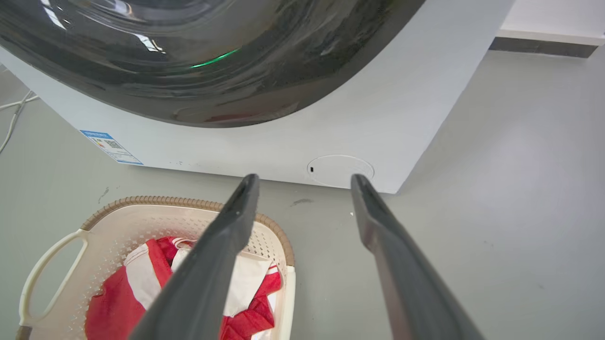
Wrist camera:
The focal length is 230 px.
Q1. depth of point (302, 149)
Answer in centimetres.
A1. It's roughly 36.6cm from the lens.

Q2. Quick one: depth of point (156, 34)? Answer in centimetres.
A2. It's roughly 23.0cm from the lens.

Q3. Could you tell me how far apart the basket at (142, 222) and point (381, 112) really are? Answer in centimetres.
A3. Around 38.3cm.

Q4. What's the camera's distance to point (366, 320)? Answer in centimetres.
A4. The camera is 35.8cm from point (366, 320).

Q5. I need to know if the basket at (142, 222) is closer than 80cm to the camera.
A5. yep

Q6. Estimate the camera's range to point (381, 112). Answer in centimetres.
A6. I'd estimate 27.8cm.

